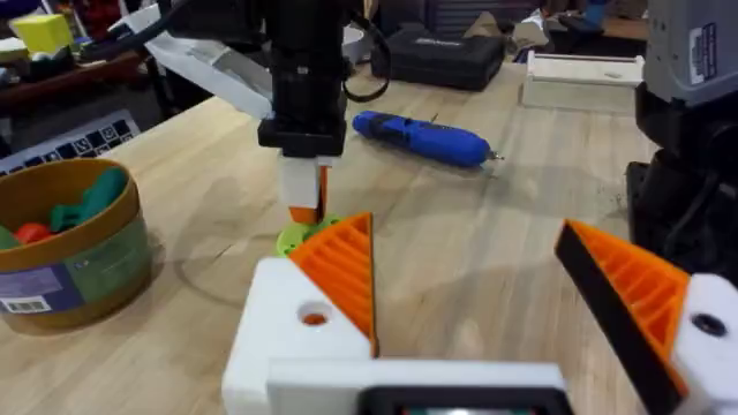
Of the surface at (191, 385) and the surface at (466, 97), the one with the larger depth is the surface at (466, 97).
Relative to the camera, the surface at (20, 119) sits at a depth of 3.18 metres.
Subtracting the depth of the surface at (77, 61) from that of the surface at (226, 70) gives -1.04 metres.
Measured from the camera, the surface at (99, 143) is 1.52 metres away.
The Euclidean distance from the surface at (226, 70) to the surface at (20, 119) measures 3.84 metres.
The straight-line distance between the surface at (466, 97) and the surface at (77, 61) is 1.31 metres.
